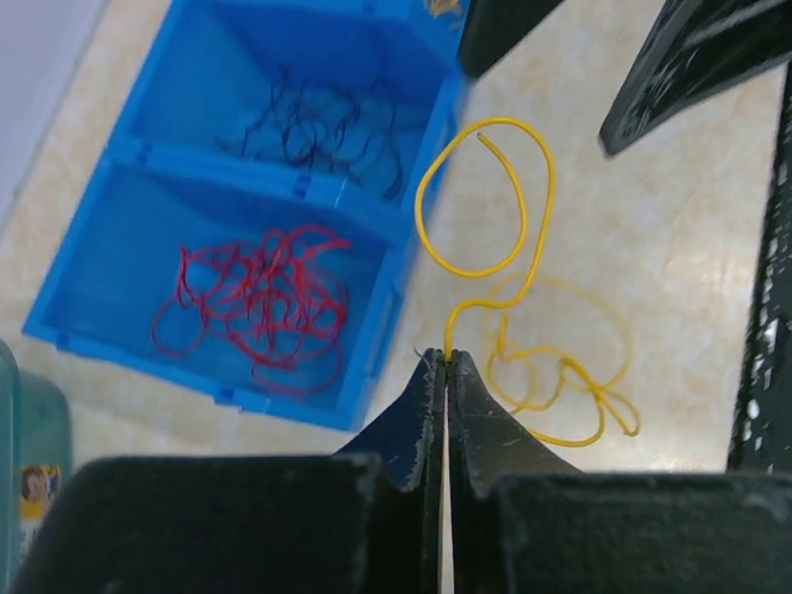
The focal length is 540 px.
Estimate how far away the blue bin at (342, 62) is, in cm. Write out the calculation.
True span ≈ 24.6 cm
Opposite edges: (153, 46), (455, 115)
Span in the image = √((455 − 153)² + (115 − 46)²) = 310 px
Distance = focal length × true span ÷ span in the image = 540 × 24.6 ÷ 310 = 42.9 cm
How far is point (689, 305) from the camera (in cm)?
41.1
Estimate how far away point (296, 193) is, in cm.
36.5
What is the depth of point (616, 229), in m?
0.436
